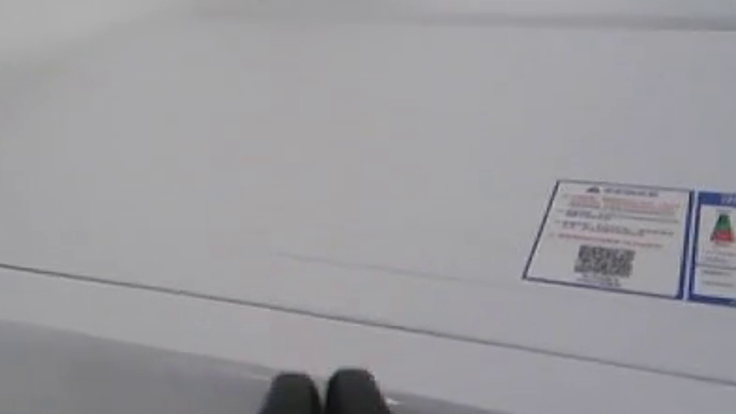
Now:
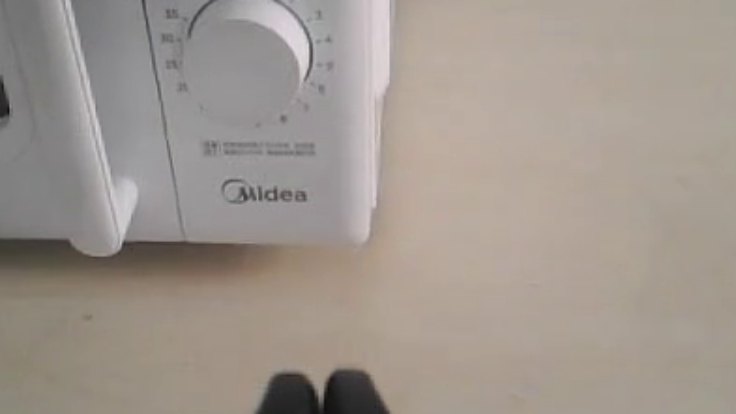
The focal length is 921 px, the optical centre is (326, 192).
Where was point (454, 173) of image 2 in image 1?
out of view
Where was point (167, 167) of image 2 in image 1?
out of view
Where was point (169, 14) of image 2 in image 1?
out of view
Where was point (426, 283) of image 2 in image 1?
out of view
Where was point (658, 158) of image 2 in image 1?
out of view
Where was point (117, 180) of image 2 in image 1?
out of view
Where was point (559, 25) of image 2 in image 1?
out of view
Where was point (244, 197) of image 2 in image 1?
out of view
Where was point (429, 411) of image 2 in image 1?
out of view
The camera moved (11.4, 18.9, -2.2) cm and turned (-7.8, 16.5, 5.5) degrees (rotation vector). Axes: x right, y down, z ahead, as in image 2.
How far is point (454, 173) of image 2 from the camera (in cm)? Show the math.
Same point in image 1: out of view, so can't triangulate
Depth by eye ≈ 44.0 cm
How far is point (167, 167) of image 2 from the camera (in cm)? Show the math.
Same point in image 1: out of view, so can't triangulate
Depth by eye ≈ 36.3 cm
